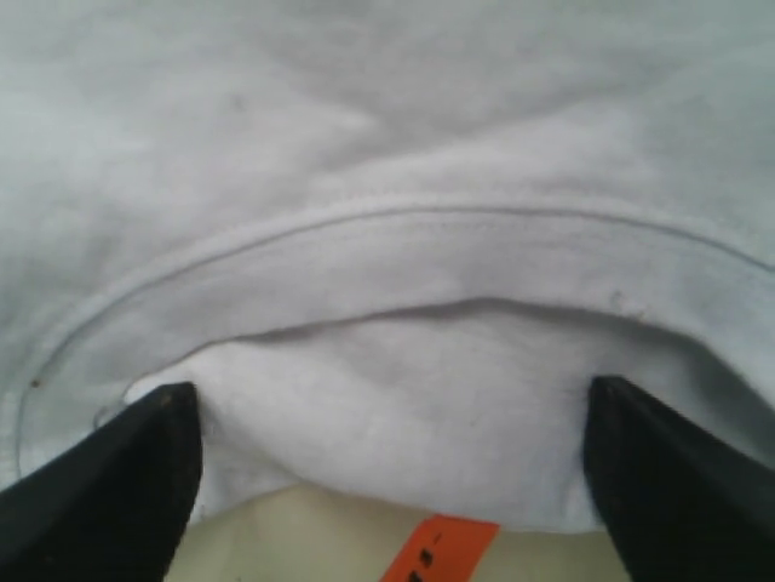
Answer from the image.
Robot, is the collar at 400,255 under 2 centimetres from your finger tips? nope
